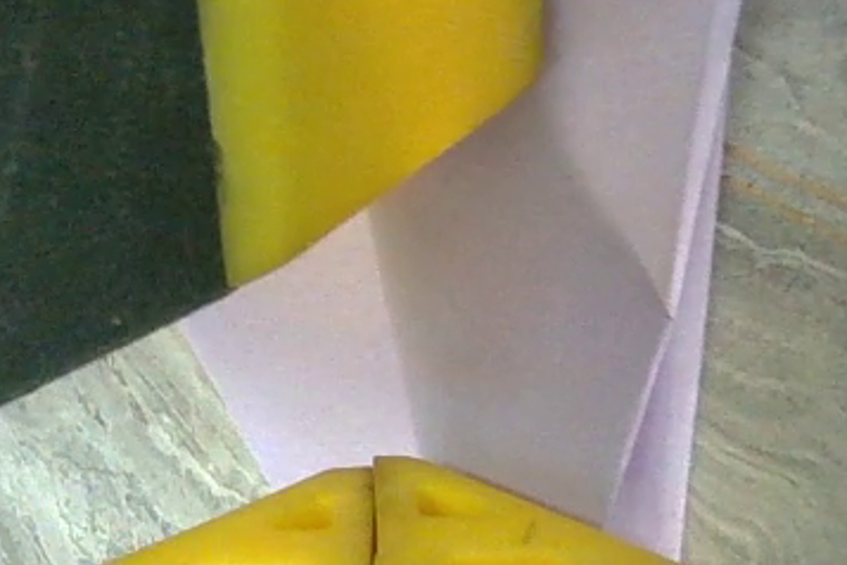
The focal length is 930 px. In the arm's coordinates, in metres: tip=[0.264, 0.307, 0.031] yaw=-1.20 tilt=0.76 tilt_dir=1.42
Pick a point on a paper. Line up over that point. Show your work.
Paper: pixel (601, 112)
Spot straight below the gripper: (460, 459)
Error right in the picture ≈ 0.018 m
Error up in the picture ≈ 0.039 m
Picture right, in the arm's axes = (cos(yaw), sin(yaw)) = (cos(-1.20), sin(-1.20)) = (0.362, -0.932)
Picture up, in the arm's axes = (-sin(yaw), cos(yaw)) = (0.932, 0.362)
Move = error right * picture right + error up * picture up = 0.018 * (0.362, -0.932) + 0.039 * (0.932, 0.362) = (0.043, -0.003) m
New position = tip + move = (0.264, 0.307) + (0.043, -0.003) = (0.307, 0.304) m
Distance to move = sqrt(0.043^2 + (-0.003)^2) = 0.043 m
Lined up before the move (within 0.02 m)? 0.043 >= 0.02, so no
